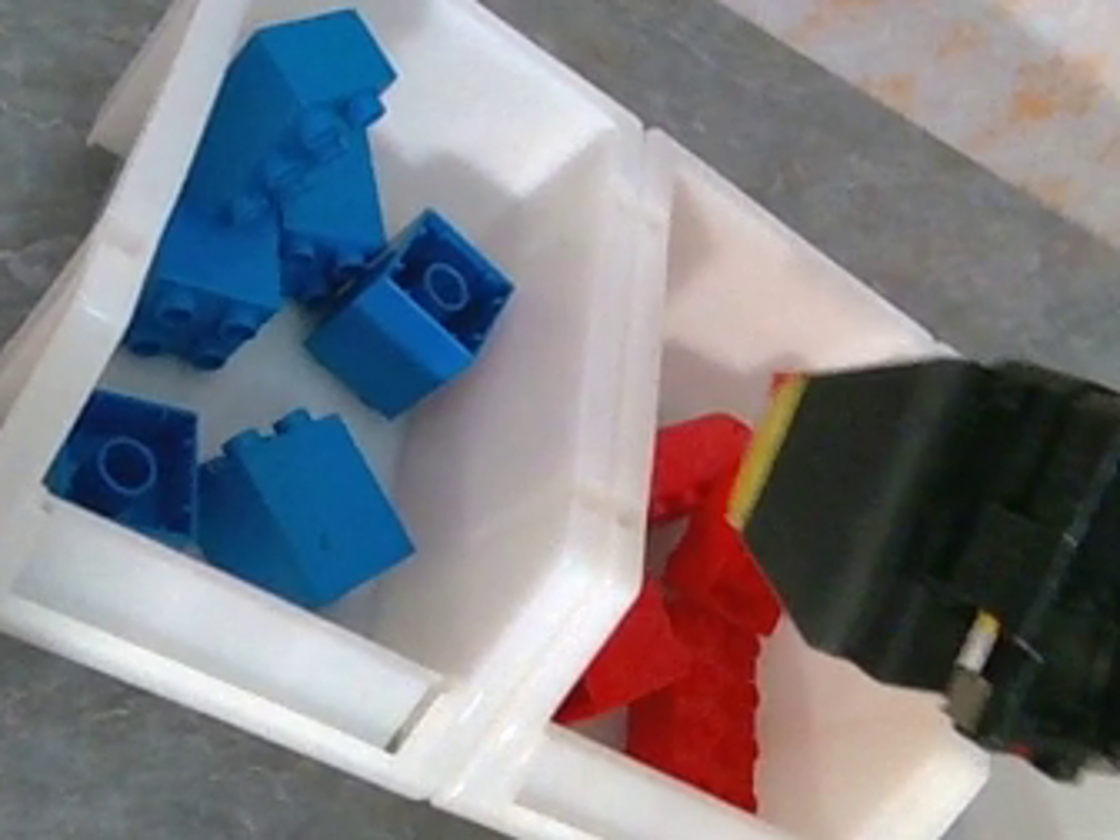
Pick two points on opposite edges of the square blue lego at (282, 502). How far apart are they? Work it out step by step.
Actual size ≈ 4.2 cm
Endpoints: (244, 435), (336, 597)
Apparent size = √((336 − 244)² + (597 − 435)²) = 186 px
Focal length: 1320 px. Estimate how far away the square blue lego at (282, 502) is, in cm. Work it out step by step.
Depth = focal length × actual size / apparent size = 1320 × 4.2 / 186 = 29.8 cm
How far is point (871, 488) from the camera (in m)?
0.24
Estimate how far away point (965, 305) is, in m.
0.60
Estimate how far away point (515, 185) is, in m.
0.36
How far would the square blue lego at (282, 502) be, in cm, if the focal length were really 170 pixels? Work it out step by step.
Depth = focal length × actual size / apparent size = 170 × 4.2 / 186 = 3.8 cm
